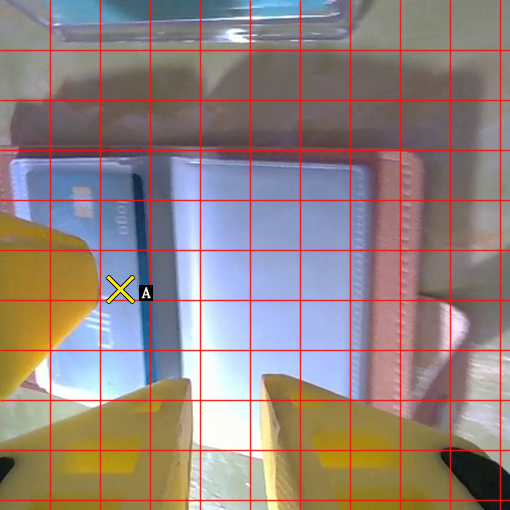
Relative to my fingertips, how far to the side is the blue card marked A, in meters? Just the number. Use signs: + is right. -0.035
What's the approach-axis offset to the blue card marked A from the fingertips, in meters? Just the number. 0.075
